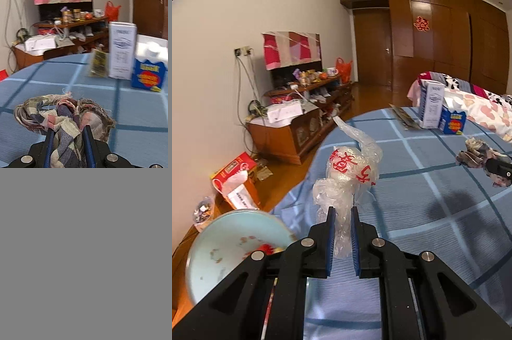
Checking the bunched plaid cloth at pixel 66,119 against the spot at pixel 144,162, the one with less depth is the bunched plaid cloth at pixel 66,119.
The straight-line distance between the bunched plaid cloth at pixel 66,119 and the spot at pixel 144,162 is 13.8 cm.
Of the spot at pixel 107,8 and the bedspread at pixel 153,128, the camera is closer to the bedspread at pixel 153,128.
